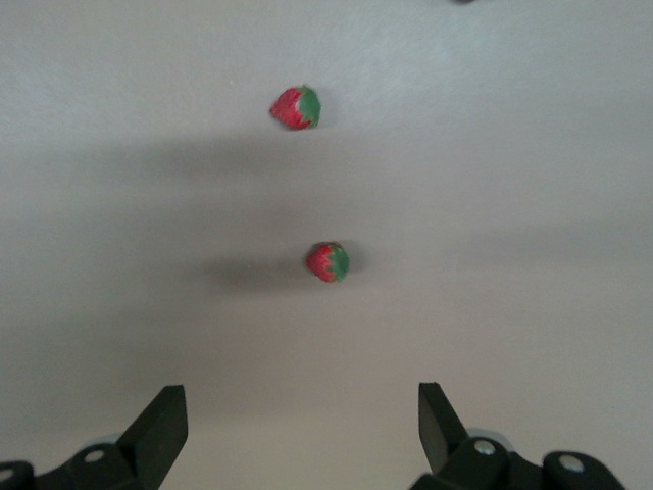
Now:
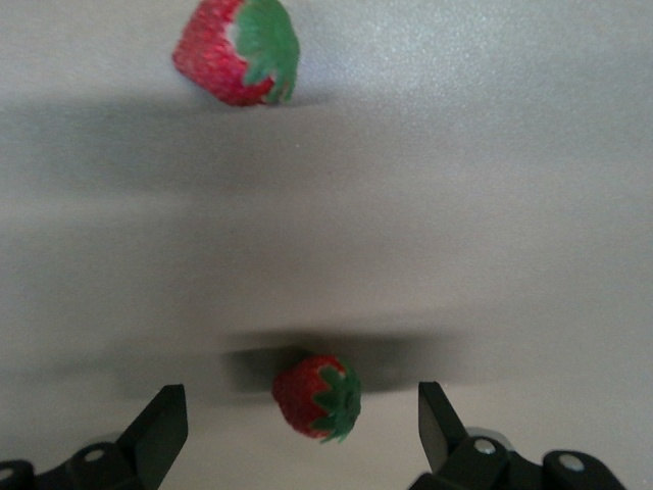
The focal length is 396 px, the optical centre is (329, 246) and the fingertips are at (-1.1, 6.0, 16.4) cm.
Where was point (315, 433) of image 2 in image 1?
[327, 273]
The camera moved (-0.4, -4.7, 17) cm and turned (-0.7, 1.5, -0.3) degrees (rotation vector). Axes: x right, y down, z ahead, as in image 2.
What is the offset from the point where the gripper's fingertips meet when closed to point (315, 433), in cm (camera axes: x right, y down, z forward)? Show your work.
Same point in image 1: (327, 273)
Lens distortion: small
Corrected for the turn = (327, 273) rotated by (0.7, -1.5, 0.3) degrees = (317, 268)
Disparity in y = 268 - 433 = -165 px
Pixels from centre = 268 - 246 = 22 px
Depth = (focal length * move down - pixels from centre * move ahead) / disparity = (396 * (-4.7) - 22 * 17) / (-165) = (-1861.2 - 374) / (-165) = -2235.2 / (-165) = 13.5 cm
Right of the camera = (x - centre x) * depth / focal length = (315 - 329) * 13.5 / 396 = -0.5 cm
Down from the camera = (y - centre y) * depth / focal length = (433 - 246) * 13.5 / 396 = 6.4 cm
From the fingertips = (right, down, depth) - fingertips = (-0.5, 6.4, 13.5) - (-1.1, 6.0, 16.4) = (0.6, 0.4, -2.9) cm
Between the fingers? maybe
